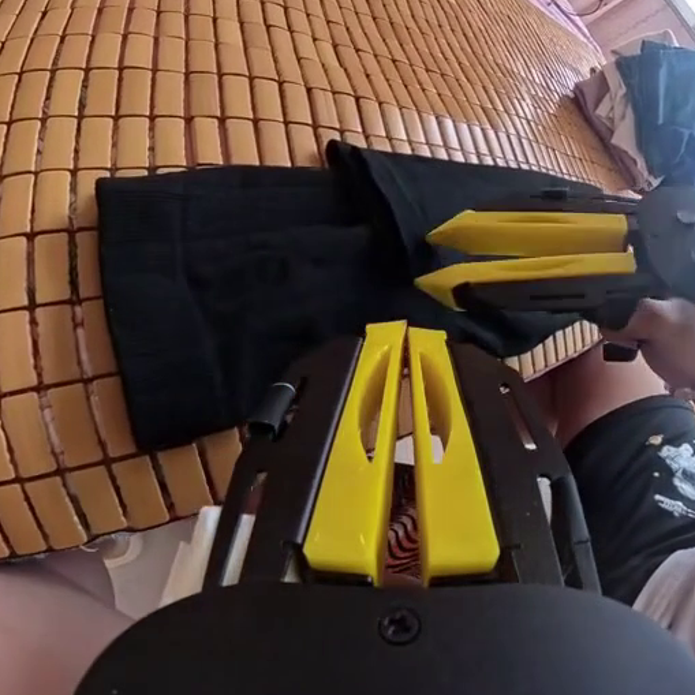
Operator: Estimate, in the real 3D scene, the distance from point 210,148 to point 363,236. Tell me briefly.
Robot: The distance of point 210,148 from point 363,236 is about 11 centimetres.
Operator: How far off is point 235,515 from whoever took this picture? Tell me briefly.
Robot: The camera sees point 235,515 at a depth of 7 centimetres.
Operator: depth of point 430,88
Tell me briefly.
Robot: From the viewpoint of this photo, point 430,88 is 34 centimetres away.
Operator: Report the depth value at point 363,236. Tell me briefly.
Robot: In this image, the depth of point 363,236 is roughly 24 centimetres.
